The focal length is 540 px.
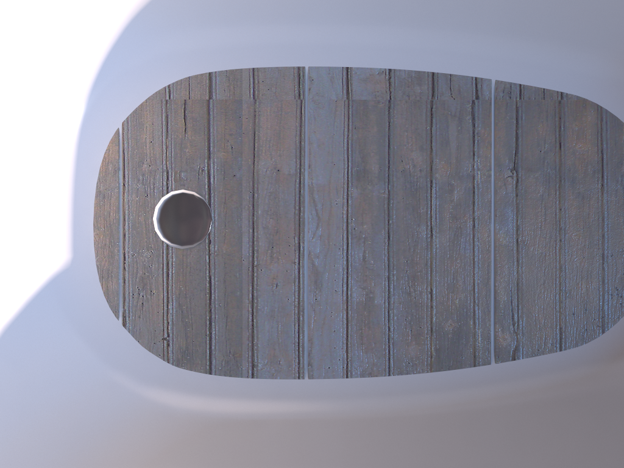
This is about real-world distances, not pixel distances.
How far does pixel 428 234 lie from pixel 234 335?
46 cm

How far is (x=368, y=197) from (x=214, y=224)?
0.33 m

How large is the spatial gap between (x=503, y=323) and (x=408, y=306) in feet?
0.66

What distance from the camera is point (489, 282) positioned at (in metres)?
1.13

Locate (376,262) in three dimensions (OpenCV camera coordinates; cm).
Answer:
(14, 6, 113)

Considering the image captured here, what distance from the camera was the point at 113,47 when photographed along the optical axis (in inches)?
41.6

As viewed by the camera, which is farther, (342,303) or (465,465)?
(342,303)

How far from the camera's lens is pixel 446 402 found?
1098 millimetres

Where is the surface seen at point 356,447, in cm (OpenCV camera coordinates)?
(8, 40, 101)

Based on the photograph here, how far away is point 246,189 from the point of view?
3.71 ft

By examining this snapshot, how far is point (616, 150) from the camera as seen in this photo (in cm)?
113

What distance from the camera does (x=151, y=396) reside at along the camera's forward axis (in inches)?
43.0

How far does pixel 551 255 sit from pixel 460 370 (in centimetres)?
31

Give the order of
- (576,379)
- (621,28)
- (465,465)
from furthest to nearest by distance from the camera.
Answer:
(576,379), (621,28), (465,465)

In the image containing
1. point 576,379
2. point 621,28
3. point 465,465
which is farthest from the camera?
point 576,379

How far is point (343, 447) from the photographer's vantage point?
3.33 ft

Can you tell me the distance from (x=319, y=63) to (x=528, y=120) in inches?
17.8

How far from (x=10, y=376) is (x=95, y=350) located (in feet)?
0.55

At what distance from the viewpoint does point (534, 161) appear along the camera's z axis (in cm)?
113

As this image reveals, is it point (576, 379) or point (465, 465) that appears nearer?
point (465, 465)

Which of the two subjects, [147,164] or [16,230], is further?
[147,164]

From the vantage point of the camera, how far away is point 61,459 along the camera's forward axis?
0.91 meters

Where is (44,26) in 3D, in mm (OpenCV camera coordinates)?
(-473, -367, 957)
